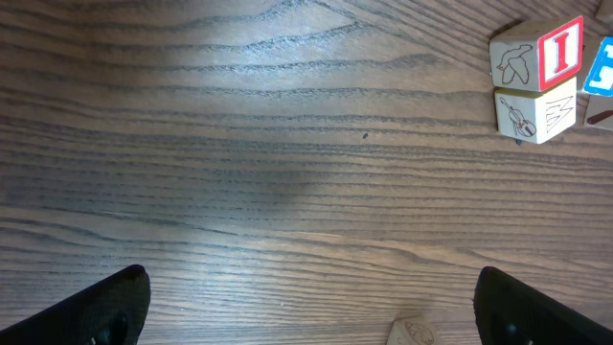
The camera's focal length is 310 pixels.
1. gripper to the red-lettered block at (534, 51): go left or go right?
Right.
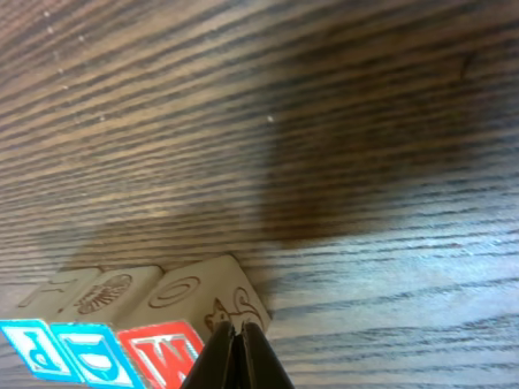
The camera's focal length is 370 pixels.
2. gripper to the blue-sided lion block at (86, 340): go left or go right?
Left.
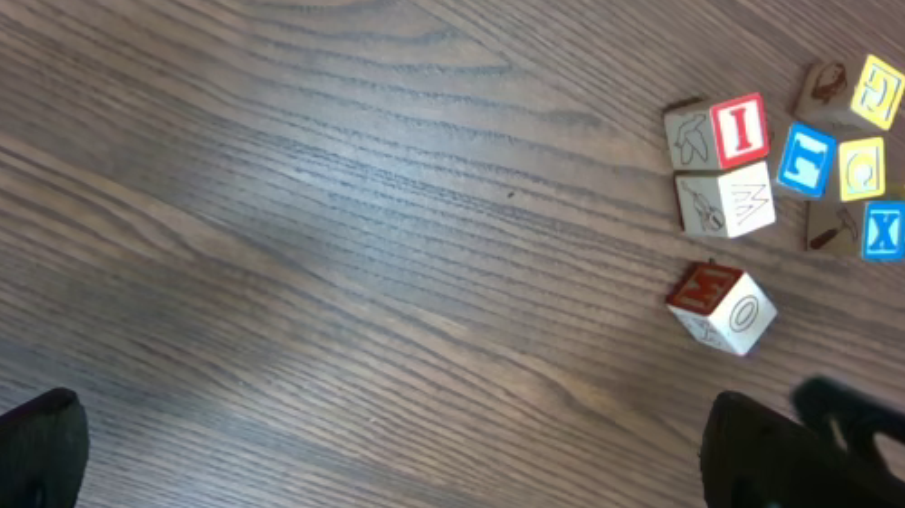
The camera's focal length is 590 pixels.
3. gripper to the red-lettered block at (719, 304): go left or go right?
Right.
